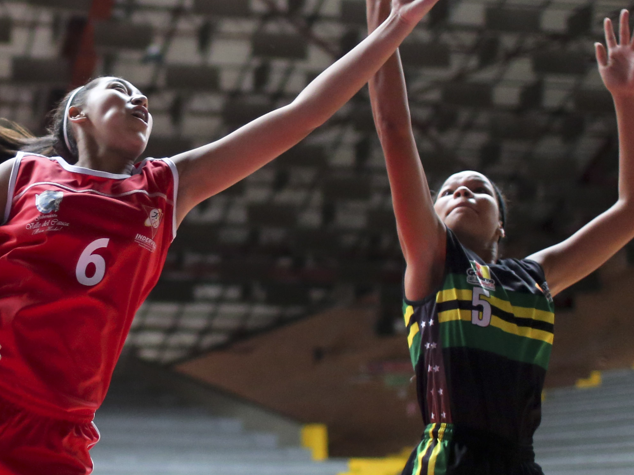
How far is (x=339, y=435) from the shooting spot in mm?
26586

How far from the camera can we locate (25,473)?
2018mm

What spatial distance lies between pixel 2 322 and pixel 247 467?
17797 mm

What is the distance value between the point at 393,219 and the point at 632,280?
5.56 metres

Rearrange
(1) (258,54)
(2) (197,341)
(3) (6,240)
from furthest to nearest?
1. (2) (197,341)
2. (1) (258,54)
3. (3) (6,240)

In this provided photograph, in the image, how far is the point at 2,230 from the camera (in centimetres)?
217

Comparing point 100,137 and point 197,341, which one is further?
point 197,341

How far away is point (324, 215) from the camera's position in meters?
22.1

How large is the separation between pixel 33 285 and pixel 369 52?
0.84 m

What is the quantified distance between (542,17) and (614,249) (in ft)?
54.0

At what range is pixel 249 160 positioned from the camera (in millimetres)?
2361

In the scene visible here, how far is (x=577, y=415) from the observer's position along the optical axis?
64.8 feet

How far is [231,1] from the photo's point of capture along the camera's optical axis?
49.4 feet

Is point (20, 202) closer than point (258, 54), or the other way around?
point (20, 202)

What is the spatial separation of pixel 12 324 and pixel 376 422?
80.4 feet

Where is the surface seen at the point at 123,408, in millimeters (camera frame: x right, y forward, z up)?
(-3903, 22861, -3443)

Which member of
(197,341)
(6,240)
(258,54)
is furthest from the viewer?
(197,341)

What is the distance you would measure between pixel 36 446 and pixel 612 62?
6.22ft

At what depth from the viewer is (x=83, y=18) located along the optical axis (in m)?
17.3

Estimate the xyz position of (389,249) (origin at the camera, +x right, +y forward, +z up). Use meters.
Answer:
(1.60, 25.05, -0.27)

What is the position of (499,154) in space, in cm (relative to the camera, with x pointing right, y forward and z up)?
(333, 2066, 152)

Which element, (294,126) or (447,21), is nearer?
(294,126)

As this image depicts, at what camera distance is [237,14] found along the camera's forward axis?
15.1m
